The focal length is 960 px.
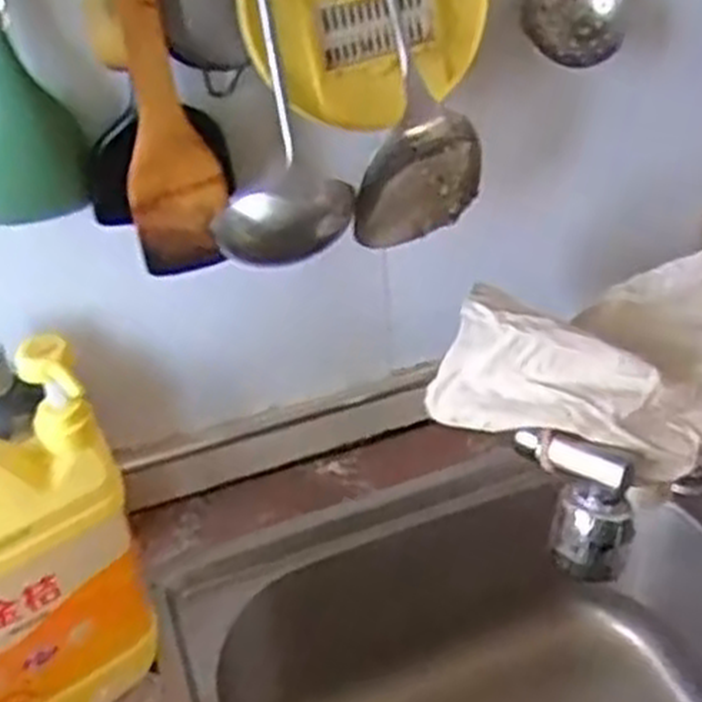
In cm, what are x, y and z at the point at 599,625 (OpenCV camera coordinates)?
(20.4, 22.4, 81.6)

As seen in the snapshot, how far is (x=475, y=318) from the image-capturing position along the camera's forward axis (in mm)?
595

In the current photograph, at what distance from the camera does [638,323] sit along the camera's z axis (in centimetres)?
64.2

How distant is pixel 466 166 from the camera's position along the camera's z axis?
2.032 feet

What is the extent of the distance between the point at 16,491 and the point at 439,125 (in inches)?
12.90

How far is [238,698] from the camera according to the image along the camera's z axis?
2.450 ft

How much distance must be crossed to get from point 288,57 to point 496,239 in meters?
0.302

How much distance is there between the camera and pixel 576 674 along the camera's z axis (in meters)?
0.815

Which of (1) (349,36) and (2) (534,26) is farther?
(2) (534,26)

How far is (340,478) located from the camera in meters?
0.786

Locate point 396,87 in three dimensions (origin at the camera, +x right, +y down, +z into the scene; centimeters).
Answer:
(2.8, -16.2, 57.8)

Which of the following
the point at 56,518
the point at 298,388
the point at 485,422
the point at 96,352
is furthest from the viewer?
the point at 298,388

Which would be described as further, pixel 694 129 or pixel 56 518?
pixel 694 129

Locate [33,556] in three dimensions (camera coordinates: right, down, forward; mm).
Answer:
(-174, 112, 537)

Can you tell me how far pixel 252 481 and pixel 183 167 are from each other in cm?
30.8

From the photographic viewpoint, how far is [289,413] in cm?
76.3

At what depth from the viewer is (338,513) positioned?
2.458 ft

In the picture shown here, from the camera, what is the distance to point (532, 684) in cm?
81.2

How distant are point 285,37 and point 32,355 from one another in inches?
9.08

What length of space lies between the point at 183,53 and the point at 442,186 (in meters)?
0.181

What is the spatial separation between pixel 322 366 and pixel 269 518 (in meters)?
0.124

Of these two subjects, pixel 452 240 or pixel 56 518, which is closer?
pixel 56 518

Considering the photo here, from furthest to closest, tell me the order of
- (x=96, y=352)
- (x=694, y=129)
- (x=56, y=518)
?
(x=694, y=129) > (x=96, y=352) > (x=56, y=518)
